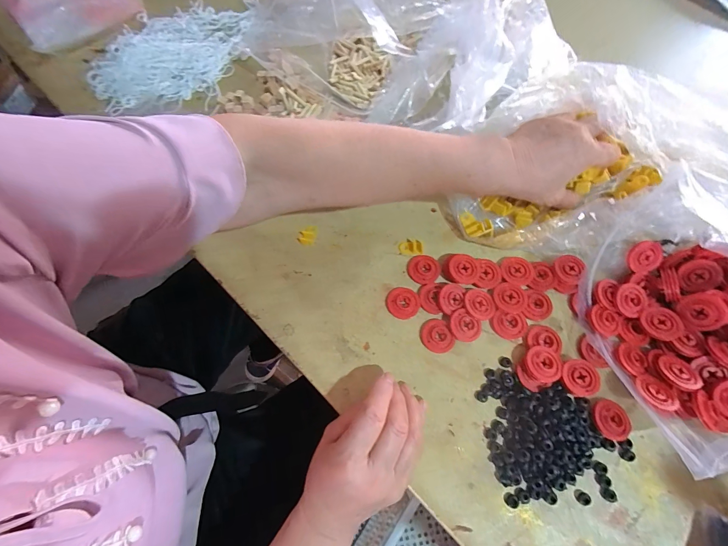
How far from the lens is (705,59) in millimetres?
498

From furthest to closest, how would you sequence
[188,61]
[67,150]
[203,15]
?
[203,15]
[188,61]
[67,150]

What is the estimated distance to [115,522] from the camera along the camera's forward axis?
9.31 inches

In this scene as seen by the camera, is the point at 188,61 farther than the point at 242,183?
Yes

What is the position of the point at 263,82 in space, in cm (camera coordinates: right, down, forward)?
(-13.9, -26.4, 45.1)

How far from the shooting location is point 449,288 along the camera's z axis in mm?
331

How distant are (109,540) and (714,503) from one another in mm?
469

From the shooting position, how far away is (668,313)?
0.310 metres

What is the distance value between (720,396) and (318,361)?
35.4cm

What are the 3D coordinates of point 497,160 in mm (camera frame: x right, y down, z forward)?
(124, -105, 303)

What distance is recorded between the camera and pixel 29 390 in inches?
7.35

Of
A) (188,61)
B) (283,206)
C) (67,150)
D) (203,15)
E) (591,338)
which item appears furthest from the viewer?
(203,15)

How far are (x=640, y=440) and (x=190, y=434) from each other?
462 millimetres

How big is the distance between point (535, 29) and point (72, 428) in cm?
63.5

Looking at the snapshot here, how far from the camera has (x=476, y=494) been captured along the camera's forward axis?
27.6 centimetres

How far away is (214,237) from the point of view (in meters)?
0.361

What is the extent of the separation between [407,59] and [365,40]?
109mm

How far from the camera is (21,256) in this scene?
0.175m

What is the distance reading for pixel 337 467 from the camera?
24.1 centimetres

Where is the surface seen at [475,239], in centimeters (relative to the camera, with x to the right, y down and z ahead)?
(12.1, -3.7, 35.5)

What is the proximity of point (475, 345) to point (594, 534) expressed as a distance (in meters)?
0.170

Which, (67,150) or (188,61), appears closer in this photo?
(67,150)
